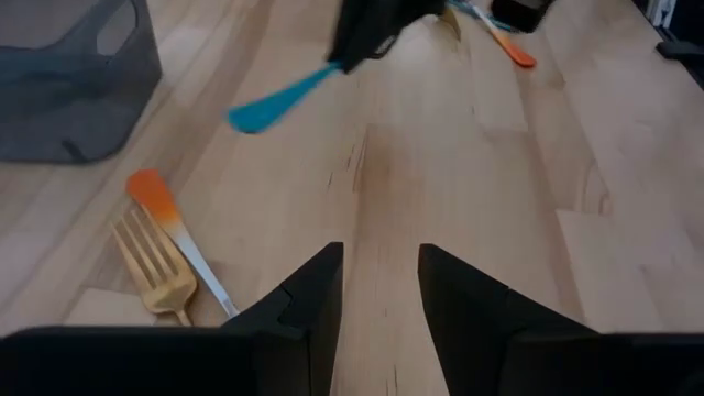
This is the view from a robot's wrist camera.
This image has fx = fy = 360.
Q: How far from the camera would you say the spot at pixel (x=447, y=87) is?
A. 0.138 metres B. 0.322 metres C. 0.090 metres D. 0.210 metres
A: B. 0.322 metres
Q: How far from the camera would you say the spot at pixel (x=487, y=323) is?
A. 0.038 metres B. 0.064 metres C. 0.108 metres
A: B. 0.064 metres
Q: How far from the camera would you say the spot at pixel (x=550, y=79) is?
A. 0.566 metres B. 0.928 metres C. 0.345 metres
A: C. 0.345 metres
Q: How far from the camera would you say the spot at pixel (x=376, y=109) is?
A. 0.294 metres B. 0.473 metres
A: A. 0.294 metres
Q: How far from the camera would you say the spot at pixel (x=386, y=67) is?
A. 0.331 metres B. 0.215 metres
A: A. 0.331 metres
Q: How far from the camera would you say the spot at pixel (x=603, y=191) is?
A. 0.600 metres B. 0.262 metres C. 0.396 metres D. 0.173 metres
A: B. 0.262 metres
